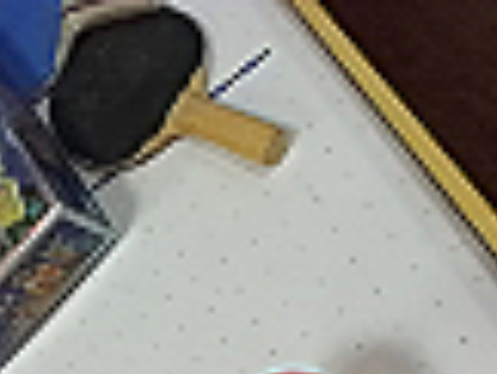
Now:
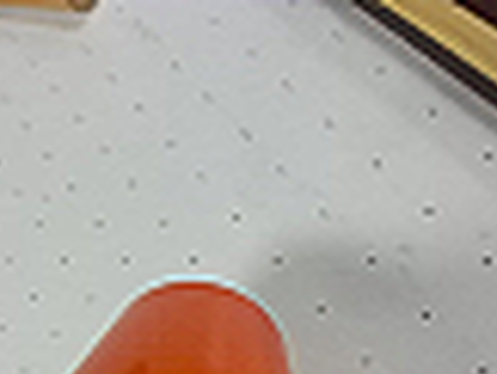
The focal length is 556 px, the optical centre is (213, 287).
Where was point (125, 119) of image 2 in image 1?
[289, 254]
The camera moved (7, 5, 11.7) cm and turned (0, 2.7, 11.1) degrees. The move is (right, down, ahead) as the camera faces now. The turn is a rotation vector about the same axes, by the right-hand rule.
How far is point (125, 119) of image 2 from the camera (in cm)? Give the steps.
Match in image 1: (289, 254)
Lens distortion: small
Corrected for the turn = (289, 254) rotated by (0, -2.7, -11.1) degrees = (255, 243)
Disparity in x = 255 − 125 = 130 px
Pixels from centre = 255 − 213 = 42 px
Depth = (focal length × move right − pixels from centre × move ahead) ÷ disparity = (556 × 7 − 42 × 11.7) ÷ 130 = (3892 − 491.4) ÷ 130 = 3400.6 ÷ 130 = 26.2 cm
